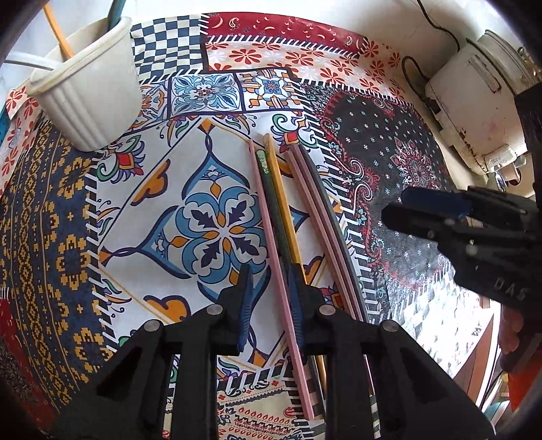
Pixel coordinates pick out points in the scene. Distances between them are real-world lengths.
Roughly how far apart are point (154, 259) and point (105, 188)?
0.233 ft

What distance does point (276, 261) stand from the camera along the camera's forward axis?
0.14 metres

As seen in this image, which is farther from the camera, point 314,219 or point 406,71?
point 406,71

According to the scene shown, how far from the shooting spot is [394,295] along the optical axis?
0.16 m

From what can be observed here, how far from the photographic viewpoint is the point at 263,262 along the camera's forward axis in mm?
140

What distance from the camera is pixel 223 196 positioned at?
146mm

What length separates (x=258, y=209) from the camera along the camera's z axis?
150 mm

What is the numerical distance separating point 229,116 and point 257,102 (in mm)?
35

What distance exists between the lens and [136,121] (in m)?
0.14

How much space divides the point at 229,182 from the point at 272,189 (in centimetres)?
3.2

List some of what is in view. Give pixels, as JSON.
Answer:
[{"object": "white ribbed cup", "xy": [88, 84]}, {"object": "white appliance", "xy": [474, 101]}]

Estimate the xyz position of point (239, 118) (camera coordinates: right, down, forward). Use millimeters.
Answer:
(-28, -88, 169)

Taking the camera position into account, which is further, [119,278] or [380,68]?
[380,68]

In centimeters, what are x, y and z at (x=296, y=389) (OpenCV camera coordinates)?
(1.9, 13.0, 11.8)

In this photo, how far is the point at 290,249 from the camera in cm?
14.4

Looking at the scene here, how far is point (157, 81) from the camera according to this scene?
0.522ft

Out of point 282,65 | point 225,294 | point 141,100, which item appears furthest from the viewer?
point 282,65

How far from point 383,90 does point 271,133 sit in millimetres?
240
